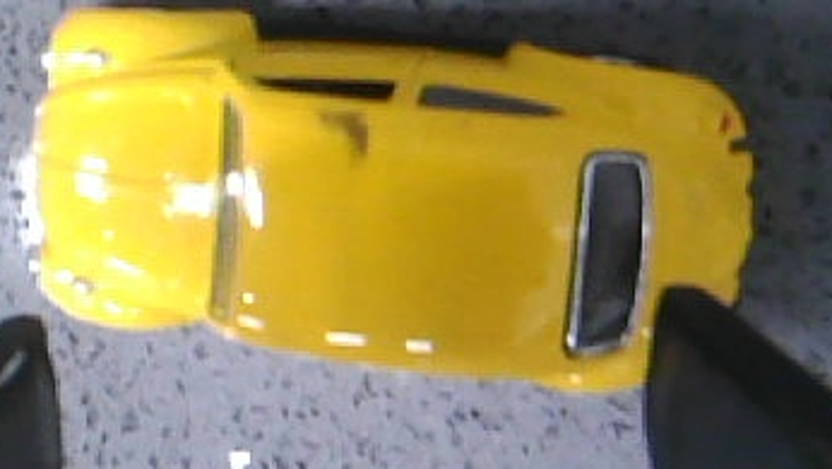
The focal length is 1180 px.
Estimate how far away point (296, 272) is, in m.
0.156
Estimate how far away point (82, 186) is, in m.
0.169
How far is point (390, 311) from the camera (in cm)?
15.4
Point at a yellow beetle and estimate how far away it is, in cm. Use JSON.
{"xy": [426, 210], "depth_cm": 15.2}
